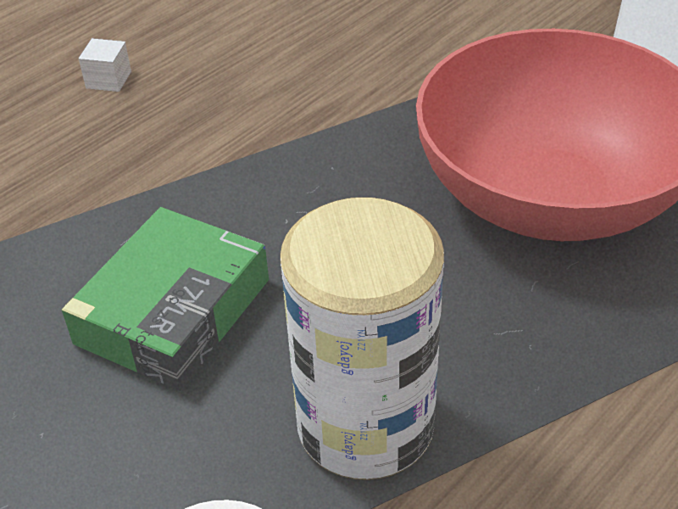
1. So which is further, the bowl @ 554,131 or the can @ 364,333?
the bowl
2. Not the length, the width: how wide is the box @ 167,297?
approximately 2.9 inches
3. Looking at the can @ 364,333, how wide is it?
approximately 2.5 inches
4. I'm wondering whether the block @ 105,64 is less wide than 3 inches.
yes
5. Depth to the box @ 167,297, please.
approximately 20.7 inches
